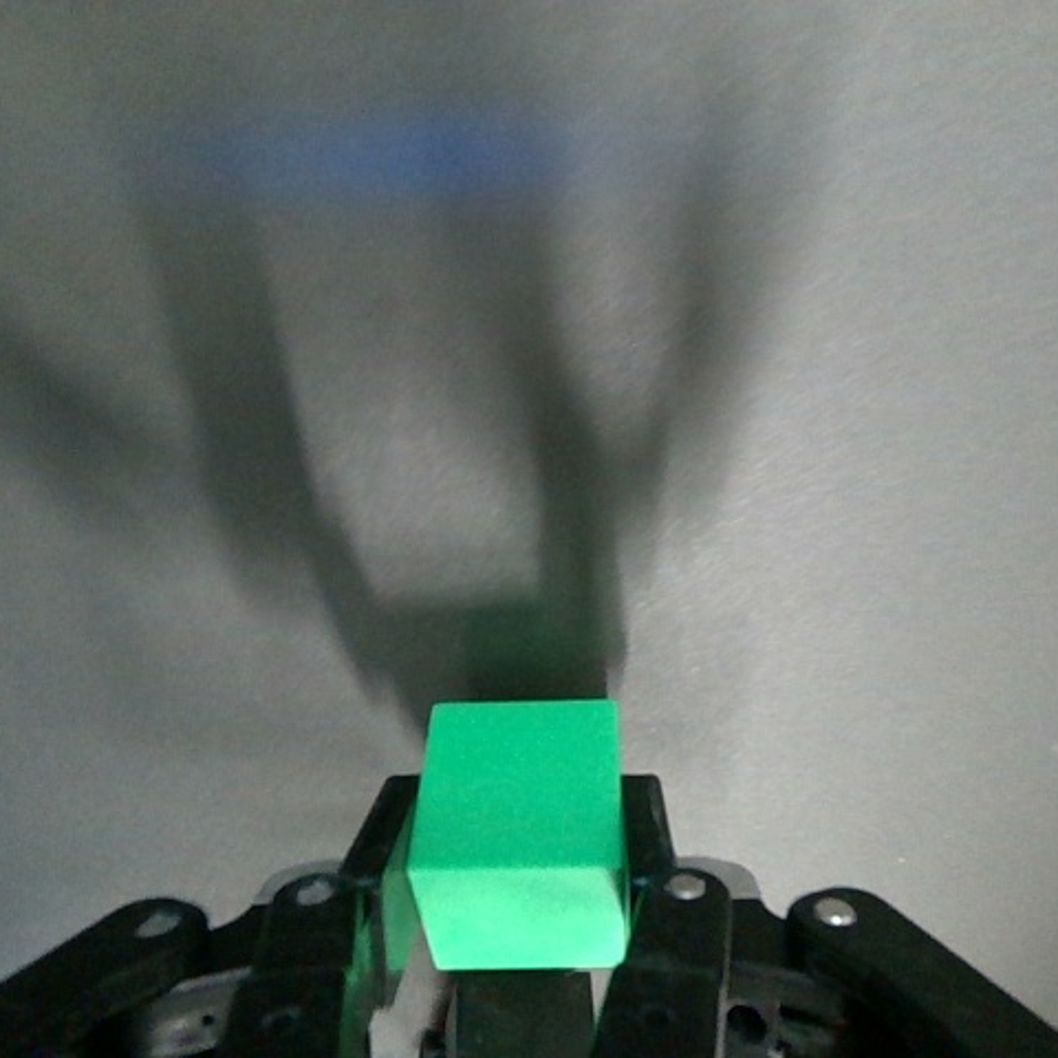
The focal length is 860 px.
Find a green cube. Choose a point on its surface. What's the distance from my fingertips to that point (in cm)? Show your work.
Where the fingertips would meet: pixel (524, 861), depth ~ 16.4 cm
Green cube: pixel (523, 829), depth ~ 14.0 cm
Forward = object depth - fingertip depth = 14.0 - 16.4 = -2.4 cm
Right of the fingertips ~ 0.1 cm
Down from the fingertips ~ -1.5 cm
Distance = sqrt(forward**2 + right**2 + down**2) = sqrt((-2.4)**2 + 0.1**2 + (-1.5)**2) = 2.8 cm
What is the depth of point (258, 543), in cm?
14.5
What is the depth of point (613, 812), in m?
0.141
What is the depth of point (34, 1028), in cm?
9.1
